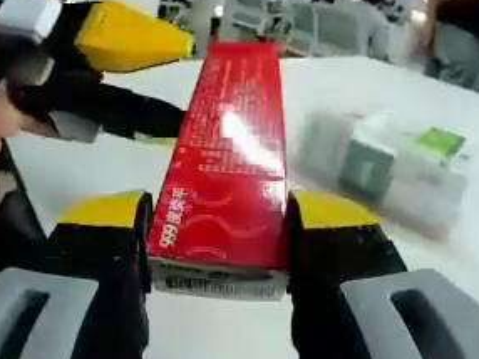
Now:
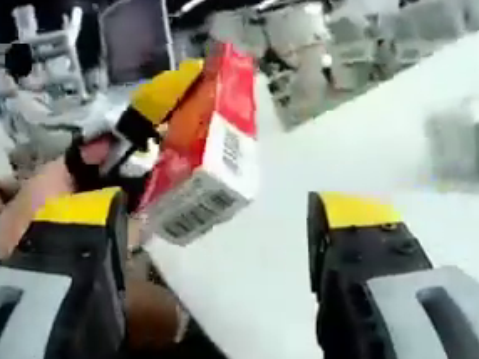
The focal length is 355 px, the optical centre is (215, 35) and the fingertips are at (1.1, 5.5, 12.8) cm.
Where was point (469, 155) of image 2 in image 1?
[335, 165]
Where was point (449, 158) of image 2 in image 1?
[316, 159]
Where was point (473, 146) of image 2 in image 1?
[341, 159]
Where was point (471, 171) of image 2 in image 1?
[332, 181]
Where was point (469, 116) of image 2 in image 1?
[348, 130]
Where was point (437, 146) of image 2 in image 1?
[310, 143]
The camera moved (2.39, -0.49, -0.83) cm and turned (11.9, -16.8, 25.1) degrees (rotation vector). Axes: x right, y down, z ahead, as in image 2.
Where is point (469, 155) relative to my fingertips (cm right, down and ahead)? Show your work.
Match in image 1: (335, 165)
Lens distortion: too large to triangulate
Estimated depth ~ 24.8 cm
Right of the camera ~ 23.0 cm
Down from the camera ~ 10.8 cm
From the fingertips = (right, down, depth) - fingertips = (23.0, 10.8, 24.8) - (1.1, 5.5, 12.8) = (21.9, 5.3, 12.0) cm
Would closing now pinch that exact spot? no
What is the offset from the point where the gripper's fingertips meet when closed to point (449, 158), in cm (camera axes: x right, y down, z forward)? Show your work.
Match in image 1: (316, 159)
Lens distortion: too large to triangulate
Estimated depth ~ 27.1 cm
Right of the camera ~ 22.3 cm
Down from the camera ~ 11.7 cm
From the fingertips = (right, down, depth) - fingertips = (22.3, 11.7, 27.1) - (1.1, 5.5, 12.8) = (21.2, 6.2, 14.3) cm
Would closing now pinch that exact spot? no
